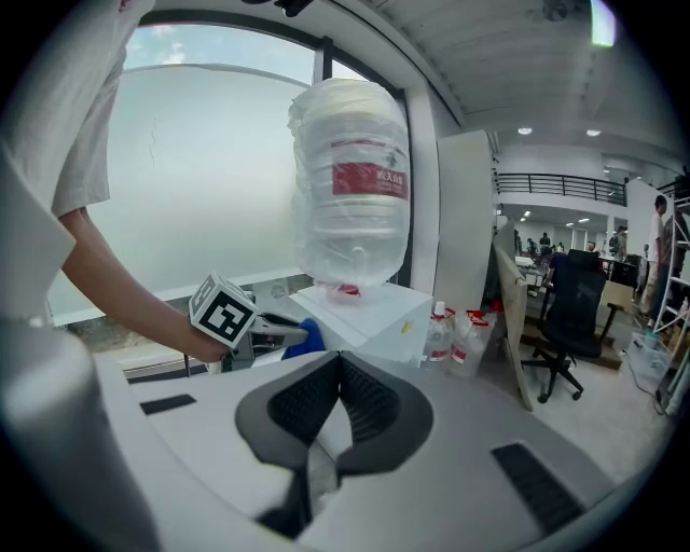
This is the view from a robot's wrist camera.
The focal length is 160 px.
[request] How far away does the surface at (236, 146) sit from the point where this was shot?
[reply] around 57.1 centimetres
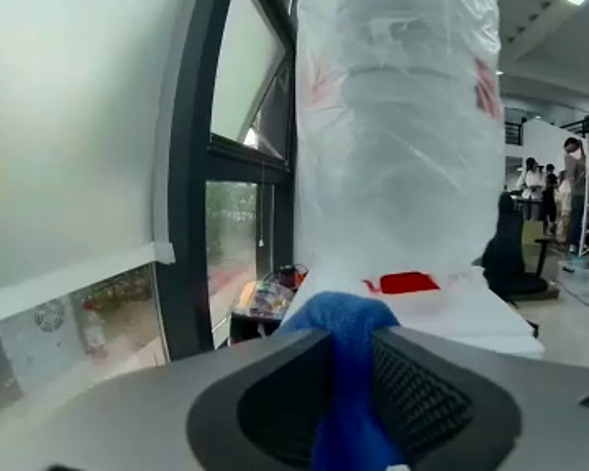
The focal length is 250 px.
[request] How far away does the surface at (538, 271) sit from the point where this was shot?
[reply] around 120.9 centimetres
